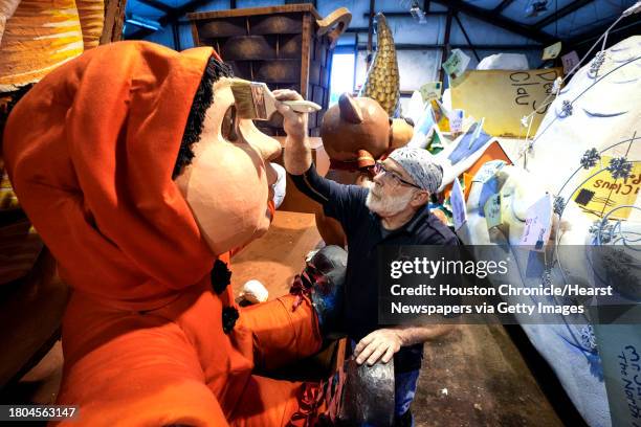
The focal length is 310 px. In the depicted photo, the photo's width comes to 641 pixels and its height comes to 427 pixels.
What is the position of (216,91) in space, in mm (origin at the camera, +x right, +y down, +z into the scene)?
(-172, -201, 510)

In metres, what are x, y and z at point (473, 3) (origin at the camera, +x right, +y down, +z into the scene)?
(2.98, -4.08, 6.02)

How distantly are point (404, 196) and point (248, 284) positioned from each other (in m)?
0.64

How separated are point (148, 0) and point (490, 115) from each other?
6.95 metres

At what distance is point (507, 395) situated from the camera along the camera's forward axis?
49.4 inches

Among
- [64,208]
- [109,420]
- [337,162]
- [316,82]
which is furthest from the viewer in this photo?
[316,82]

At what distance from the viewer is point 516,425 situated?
1.14 m

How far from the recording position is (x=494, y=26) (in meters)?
6.22

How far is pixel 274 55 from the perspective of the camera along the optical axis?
227 centimetres

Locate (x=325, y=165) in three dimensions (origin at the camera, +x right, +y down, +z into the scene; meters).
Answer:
(0.03, -0.32, 2.10)

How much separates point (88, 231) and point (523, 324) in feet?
4.98

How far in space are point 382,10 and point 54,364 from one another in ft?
24.8

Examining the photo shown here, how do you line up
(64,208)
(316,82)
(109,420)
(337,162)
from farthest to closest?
(316,82) → (337,162) → (64,208) → (109,420)

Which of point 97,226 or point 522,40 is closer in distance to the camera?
point 97,226

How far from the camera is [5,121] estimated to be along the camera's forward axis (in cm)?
49

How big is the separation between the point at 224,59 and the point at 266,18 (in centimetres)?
46

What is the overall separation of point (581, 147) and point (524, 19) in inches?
247

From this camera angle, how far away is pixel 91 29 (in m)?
0.75

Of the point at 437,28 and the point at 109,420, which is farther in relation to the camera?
the point at 437,28

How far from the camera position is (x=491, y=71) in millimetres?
2650

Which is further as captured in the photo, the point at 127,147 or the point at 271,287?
the point at 271,287

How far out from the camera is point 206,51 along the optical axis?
0.50 meters

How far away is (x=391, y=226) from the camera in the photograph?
101 centimetres
